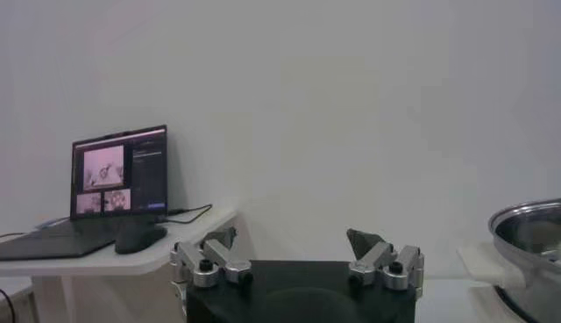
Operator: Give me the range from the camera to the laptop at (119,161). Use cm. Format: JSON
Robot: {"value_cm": 85}
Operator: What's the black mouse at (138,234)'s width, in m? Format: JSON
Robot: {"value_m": 0.08}
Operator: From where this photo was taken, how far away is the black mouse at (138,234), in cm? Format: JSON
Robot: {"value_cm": 53}
